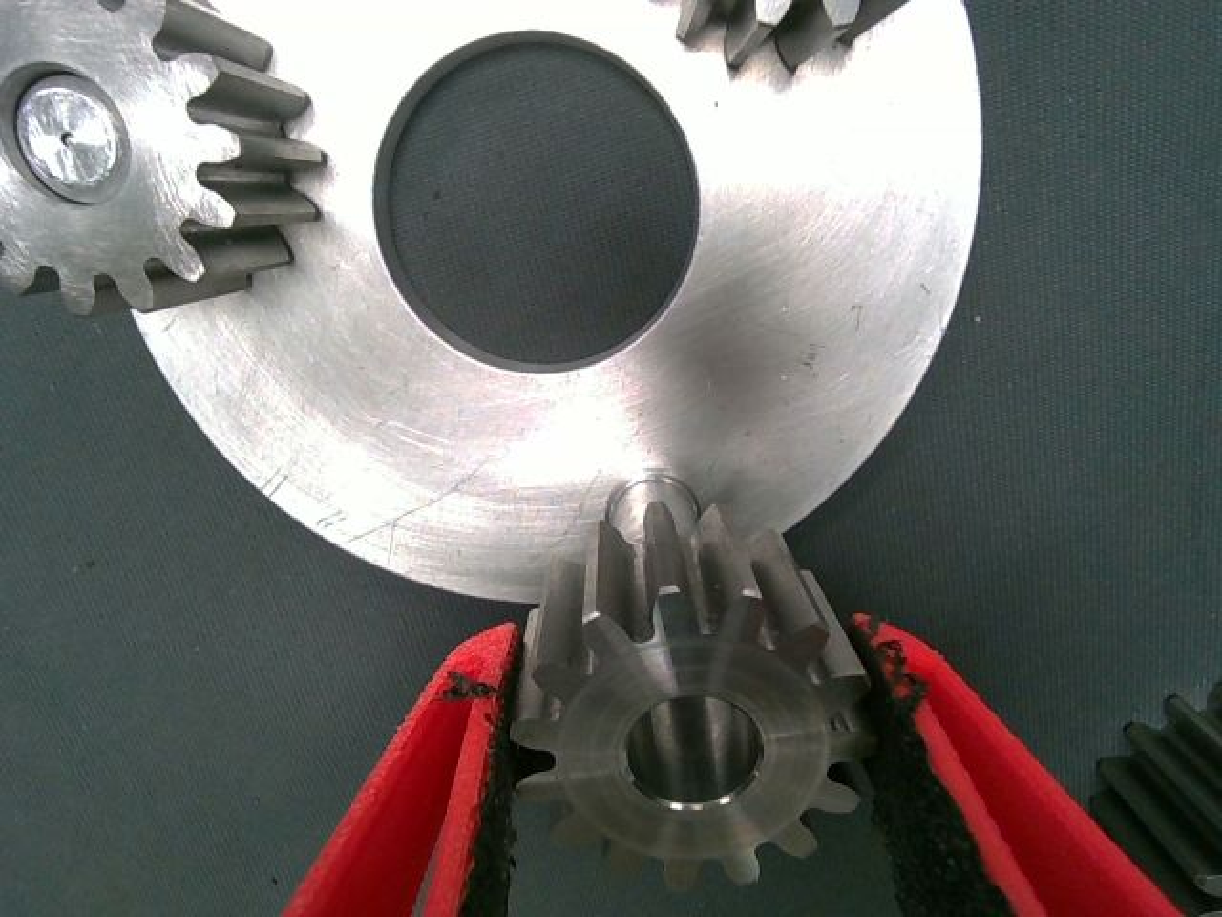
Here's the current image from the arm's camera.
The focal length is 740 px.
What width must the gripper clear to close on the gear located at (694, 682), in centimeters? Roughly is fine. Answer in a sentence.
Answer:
A gripper closing on the gear located at (694, 682) needs an opening of about 4 cm.
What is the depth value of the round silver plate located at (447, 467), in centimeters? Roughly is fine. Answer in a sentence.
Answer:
Looking through the camera, the round silver plate located at (447, 467) is about 13 cm away.
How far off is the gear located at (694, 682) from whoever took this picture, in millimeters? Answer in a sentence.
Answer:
The camera sees the gear located at (694, 682) at a depth of 77 mm.
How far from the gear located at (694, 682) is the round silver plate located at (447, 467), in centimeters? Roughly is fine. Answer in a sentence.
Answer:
The distance of the round silver plate located at (447, 467) from the gear located at (694, 682) is about 7 cm.
